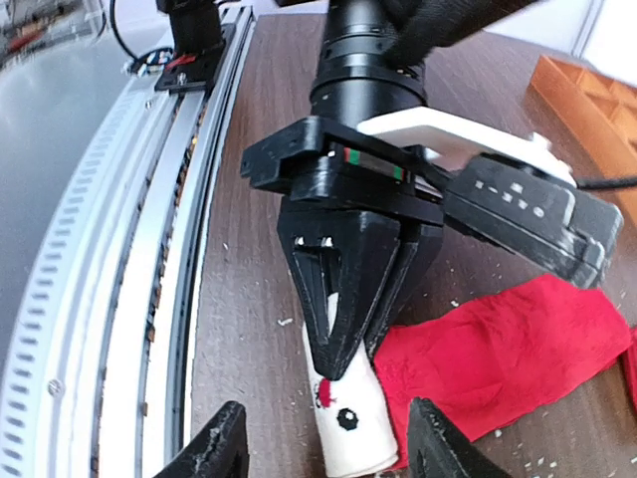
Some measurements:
In this image, the depth of the spot at column 536, row 211 is roughly 3 in.
Looking at the spot at column 567, row 253 and the spot at column 366, row 279, the camera sits closer to the spot at column 567, row 253.
The camera is separated from the spot at column 129, row 273 by 8 in.
